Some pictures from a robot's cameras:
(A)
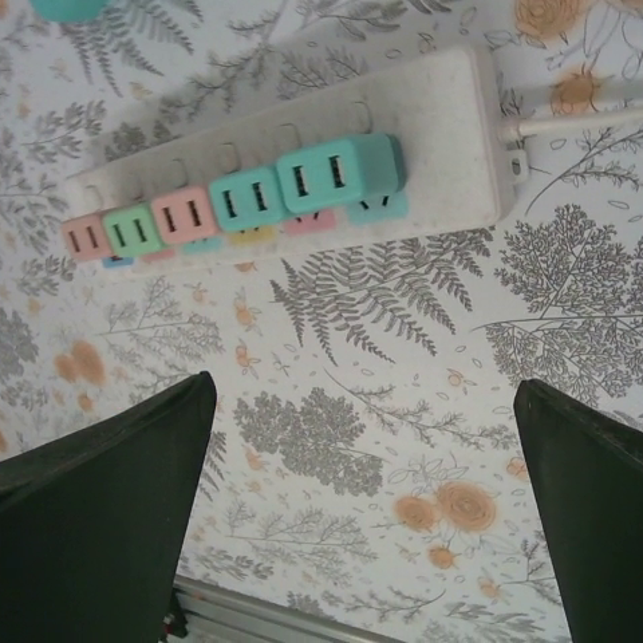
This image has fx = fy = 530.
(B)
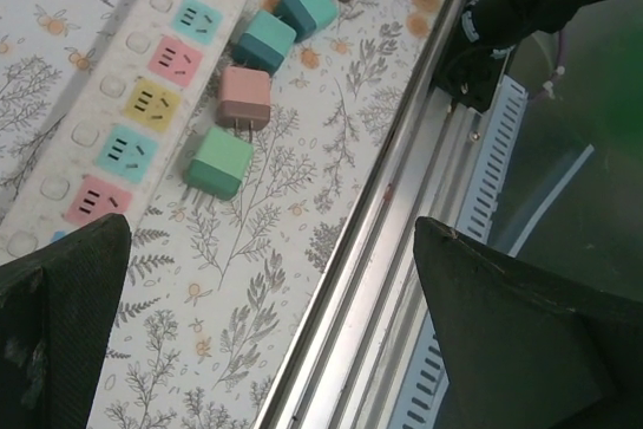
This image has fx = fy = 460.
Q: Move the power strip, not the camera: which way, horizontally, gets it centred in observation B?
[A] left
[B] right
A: [B] right
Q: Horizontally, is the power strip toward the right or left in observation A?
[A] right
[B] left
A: [A] right
